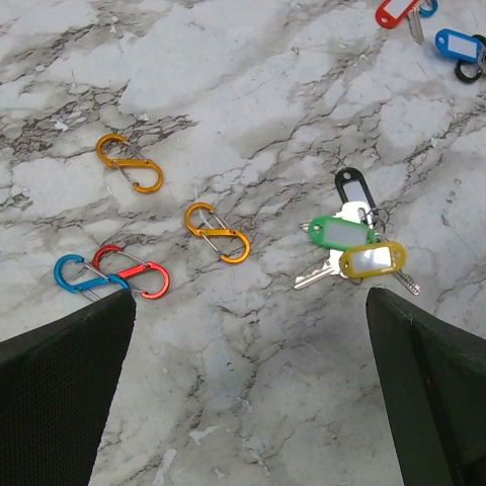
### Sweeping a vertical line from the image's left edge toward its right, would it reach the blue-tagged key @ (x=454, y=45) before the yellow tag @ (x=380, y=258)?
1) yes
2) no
2

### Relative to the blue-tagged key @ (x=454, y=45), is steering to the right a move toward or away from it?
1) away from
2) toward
2

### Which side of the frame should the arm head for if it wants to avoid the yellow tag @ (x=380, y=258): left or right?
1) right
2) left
2

